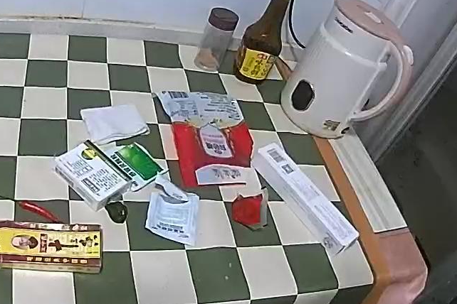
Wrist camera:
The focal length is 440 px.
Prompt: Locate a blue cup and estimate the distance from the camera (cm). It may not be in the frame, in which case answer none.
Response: none

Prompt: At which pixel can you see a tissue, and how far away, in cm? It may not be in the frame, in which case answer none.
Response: (x=114, y=121), 54.8 centimetres

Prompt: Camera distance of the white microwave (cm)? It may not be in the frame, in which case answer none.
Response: none

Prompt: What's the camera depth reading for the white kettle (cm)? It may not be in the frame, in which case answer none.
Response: Around 58.1 centimetres.

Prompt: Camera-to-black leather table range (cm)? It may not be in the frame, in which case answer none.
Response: none

